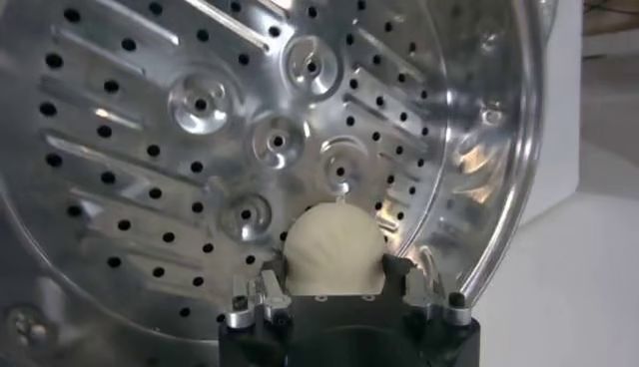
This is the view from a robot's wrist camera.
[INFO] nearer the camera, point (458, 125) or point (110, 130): Point (110, 130)
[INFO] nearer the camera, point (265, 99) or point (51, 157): Point (51, 157)
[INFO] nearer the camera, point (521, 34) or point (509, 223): Point (521, 34)
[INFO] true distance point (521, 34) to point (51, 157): 10.3 in
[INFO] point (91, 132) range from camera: 6.6 in
